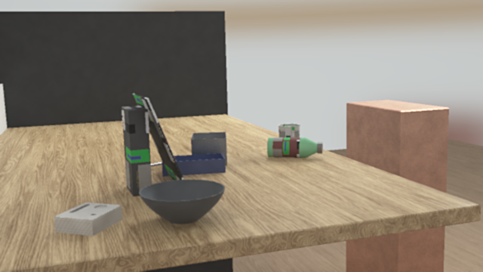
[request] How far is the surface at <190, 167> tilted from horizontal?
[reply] 90°
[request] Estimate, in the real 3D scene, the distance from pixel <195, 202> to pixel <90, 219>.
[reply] 167 mm
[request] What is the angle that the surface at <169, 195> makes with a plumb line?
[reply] 41°
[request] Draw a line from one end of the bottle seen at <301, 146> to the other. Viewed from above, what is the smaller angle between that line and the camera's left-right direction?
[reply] 13°
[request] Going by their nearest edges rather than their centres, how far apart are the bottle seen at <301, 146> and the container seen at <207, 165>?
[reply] 141 mm
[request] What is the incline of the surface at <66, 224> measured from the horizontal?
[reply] 90°
